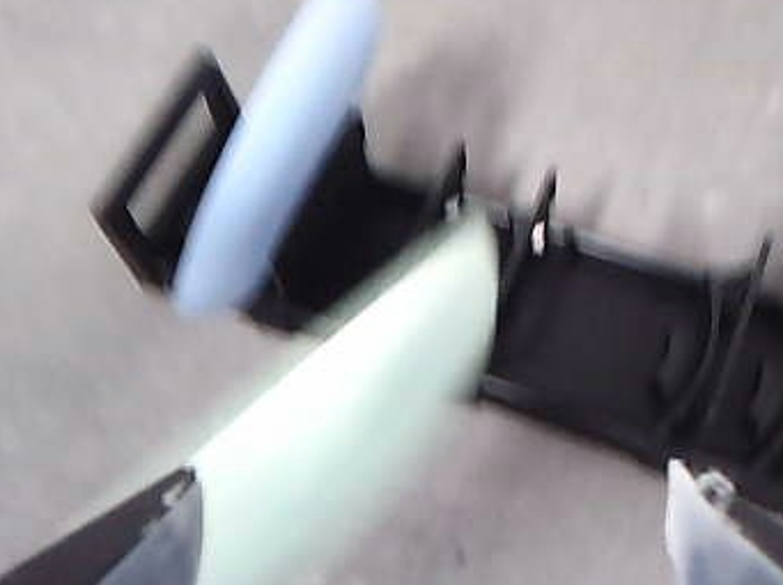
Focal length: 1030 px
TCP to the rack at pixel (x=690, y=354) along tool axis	39 cm
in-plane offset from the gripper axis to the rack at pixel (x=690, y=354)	right by 13 cm and down by 16 cm
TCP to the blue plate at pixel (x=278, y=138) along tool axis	33 cm
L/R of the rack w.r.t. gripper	right
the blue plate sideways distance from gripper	left by 8 cm
